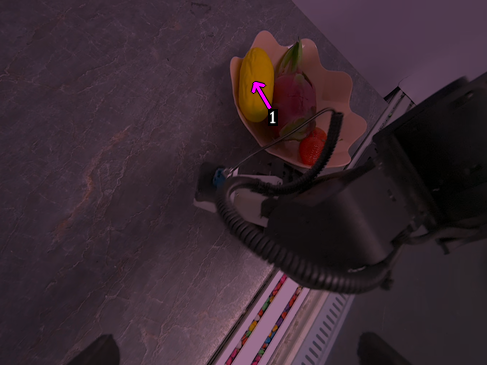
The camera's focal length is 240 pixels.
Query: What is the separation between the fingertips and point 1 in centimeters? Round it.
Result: 33
